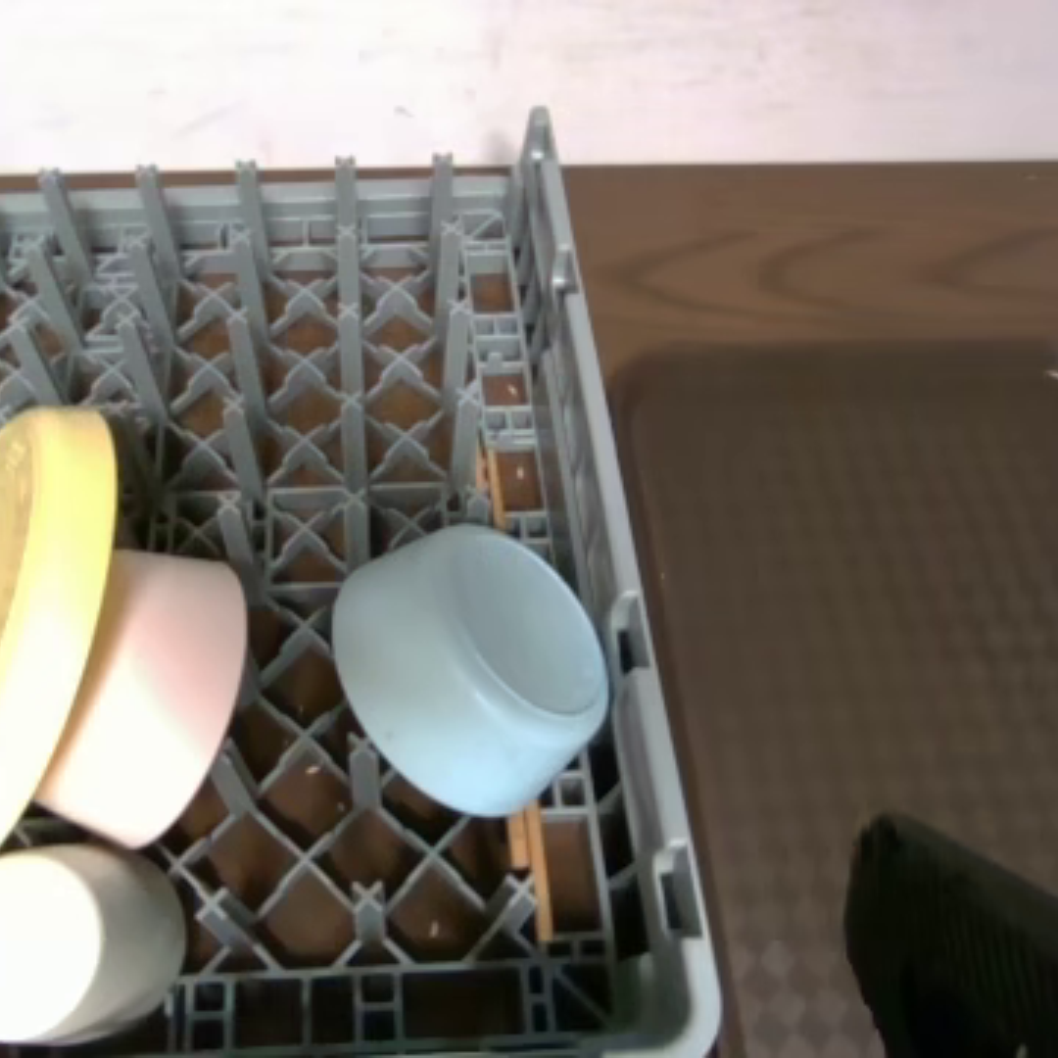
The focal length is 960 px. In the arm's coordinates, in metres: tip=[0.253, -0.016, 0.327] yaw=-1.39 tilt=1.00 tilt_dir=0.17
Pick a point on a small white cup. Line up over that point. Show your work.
Small white cup: at (72, 938)
Going straight down, the gripper lands at: (376, 1045)
Offset right in the image ≈ -0.099 m
Offset up in the image ≈ 0.025 m
Image right, in the arm's axes = (cos(yaw), sin(yaw)) = (cos(-1.39), sin(-1.39)) = (0.180, -0.984)
Image up, in the arm's axes = (-sin(yaw), cos(yaw)) = (0.984, 0.180)
Move = offset right * image right + offset up * image up = -0.099 * (0.180, -0.984) + 0.025 * (0.984, 0.180) = (0.007, 0.102) m
Goal = tip + move = (0.253, -0.016) + (0.007, 0.102) = (0.260, 0.086) m
Length of the move = sqrt(0.007^2 + 0.102^2) = 0.102 m
Lined up already (within 0.02 m)? 0.102 >= 0.02, so no
